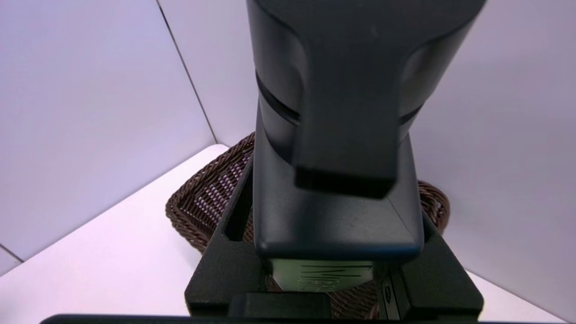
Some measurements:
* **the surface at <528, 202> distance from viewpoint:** 24 cm
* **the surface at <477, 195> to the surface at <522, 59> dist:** 13 cm
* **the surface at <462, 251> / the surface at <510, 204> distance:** 10 cm
